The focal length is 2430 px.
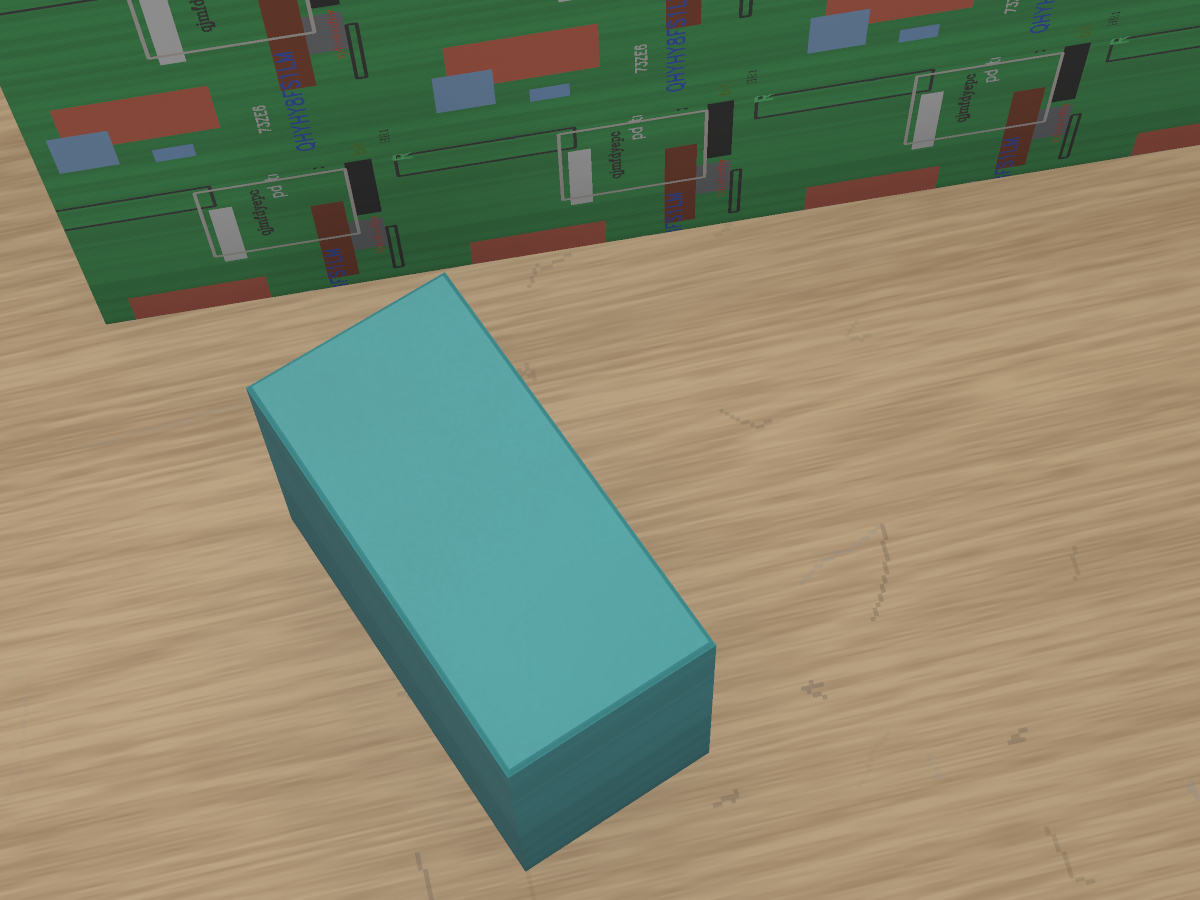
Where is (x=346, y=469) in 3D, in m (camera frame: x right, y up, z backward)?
(-0.038, -0.003, -0.367)

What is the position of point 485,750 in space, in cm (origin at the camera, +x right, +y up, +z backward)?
(-1.7, -4.4, -35.3)

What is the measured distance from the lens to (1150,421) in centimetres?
42.7

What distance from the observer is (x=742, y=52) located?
1.293 feet

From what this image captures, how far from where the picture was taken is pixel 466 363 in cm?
37.4

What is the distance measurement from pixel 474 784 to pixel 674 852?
35 mm

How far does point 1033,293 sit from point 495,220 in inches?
3.85

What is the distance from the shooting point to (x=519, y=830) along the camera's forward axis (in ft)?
1.223

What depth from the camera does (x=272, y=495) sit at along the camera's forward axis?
1.391 feet

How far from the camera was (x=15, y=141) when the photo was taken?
0.455 metres

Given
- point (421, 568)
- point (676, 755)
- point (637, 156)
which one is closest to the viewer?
point (421, 568)

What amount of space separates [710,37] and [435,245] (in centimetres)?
7.1

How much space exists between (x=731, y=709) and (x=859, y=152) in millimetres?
102

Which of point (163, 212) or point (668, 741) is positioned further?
point (163, 212)

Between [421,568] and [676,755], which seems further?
[676,755]

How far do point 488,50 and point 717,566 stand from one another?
0.098m

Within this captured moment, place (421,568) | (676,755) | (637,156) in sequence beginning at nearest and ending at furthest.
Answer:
(421,568), (676,755), (637,156)

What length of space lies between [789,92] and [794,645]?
0.305 ft

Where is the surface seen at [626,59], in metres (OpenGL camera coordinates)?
(0.004, 0.063, -0.390)

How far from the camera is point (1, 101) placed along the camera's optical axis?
45.9cm

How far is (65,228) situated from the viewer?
406mm

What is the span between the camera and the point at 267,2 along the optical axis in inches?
14.17

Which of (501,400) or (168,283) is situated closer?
(501,400)
